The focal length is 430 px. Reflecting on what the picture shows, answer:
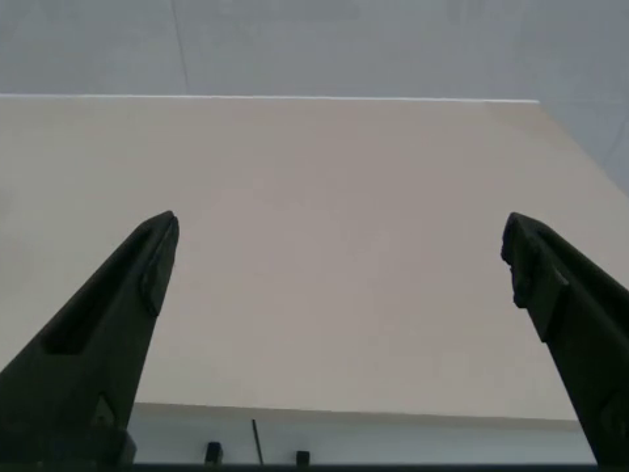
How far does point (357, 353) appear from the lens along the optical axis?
35.6 cm

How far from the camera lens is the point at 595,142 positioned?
2.712ft

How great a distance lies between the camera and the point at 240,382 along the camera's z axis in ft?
1.102

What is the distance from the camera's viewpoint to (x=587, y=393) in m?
0.085

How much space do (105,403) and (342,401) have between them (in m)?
0.274

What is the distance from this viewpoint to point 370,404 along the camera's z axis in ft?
1.065

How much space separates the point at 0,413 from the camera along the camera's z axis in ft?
0.205

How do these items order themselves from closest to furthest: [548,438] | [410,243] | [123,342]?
[123,342]
[548,438]
[410,243]

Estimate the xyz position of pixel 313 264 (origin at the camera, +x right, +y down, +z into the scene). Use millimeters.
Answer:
(0, 29, 428)

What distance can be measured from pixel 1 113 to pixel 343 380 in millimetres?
673

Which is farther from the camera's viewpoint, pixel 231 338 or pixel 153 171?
pixel 153 171

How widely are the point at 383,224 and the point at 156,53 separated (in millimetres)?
526

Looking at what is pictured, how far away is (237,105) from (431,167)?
0.319 metres

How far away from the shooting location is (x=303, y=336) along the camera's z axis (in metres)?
0.367

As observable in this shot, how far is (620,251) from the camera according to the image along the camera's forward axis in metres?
0.451

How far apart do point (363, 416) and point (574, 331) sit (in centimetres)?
26.1

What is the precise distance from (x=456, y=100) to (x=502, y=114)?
0.078m

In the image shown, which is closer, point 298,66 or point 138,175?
point 138,175

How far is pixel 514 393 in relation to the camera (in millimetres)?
333

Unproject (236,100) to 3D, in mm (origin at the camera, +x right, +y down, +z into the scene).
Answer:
(-125, -218, 691)

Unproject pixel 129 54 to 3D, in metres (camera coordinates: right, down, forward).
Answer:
(-0.319, -0.312, 0.734)

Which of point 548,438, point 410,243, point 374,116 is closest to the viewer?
point 548,438

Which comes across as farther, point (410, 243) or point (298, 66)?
point (298, 66)
